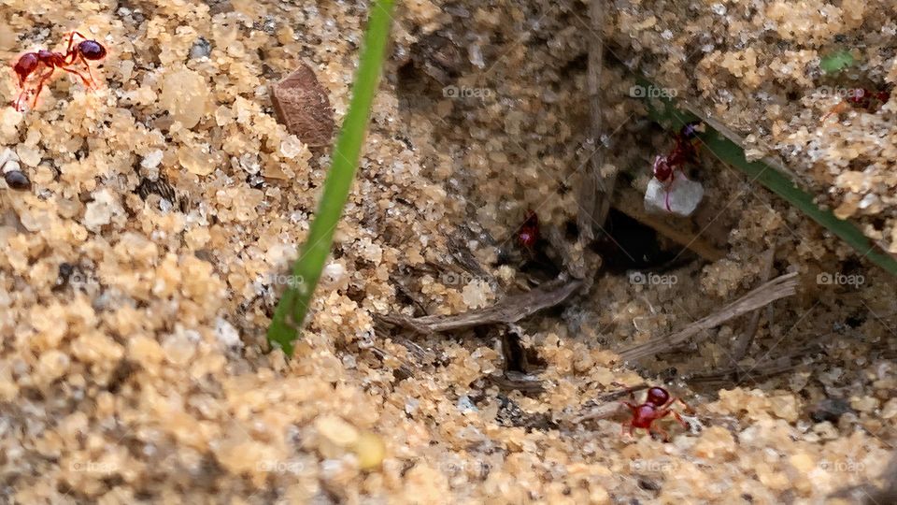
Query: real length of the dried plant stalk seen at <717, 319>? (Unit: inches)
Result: The object referred to as the dried plant stalk seen at <717, 319> is roughly 0.4 inches long.
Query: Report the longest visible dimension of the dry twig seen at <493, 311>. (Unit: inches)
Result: Measured end to end, the dry twig seen at <493, 311> is approximately 0.4 inches.
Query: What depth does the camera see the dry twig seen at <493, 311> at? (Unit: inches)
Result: The camera is separated from the dry twig seen at <493, 311> by 2.3 inches.
